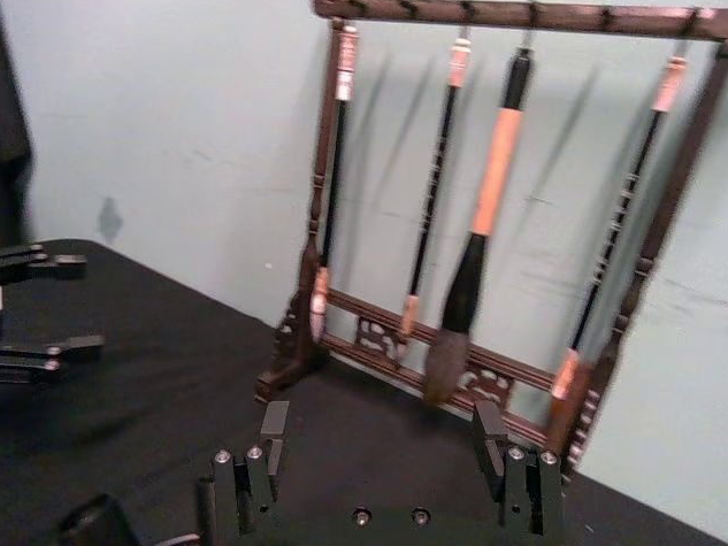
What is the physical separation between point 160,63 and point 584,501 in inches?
25.16

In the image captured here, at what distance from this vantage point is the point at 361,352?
0.405 meters

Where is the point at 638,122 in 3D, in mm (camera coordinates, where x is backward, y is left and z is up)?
(-306, -186, 102)

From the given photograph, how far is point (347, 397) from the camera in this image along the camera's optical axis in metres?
0.442

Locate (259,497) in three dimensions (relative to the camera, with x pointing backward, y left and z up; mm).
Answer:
(-125, 29, -62)

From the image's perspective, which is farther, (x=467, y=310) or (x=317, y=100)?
(x=317, y=100)

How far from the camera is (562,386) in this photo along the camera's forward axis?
1.020 feet

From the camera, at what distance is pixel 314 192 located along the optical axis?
0.385 metres

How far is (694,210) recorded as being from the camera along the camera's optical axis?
0.301m

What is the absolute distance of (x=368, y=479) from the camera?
350 millimetres

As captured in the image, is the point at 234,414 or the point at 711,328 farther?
the point at 234,414

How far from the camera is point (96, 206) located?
70.7 centimetres

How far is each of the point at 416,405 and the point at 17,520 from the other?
0.316 meters

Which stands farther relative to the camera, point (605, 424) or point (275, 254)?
point (275, 254)

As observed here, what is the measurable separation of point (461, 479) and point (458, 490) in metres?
0.012

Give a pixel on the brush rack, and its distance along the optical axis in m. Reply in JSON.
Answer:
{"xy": [490, 389], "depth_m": 0.354}

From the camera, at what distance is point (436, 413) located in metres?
0.436

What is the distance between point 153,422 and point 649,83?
1.469ft
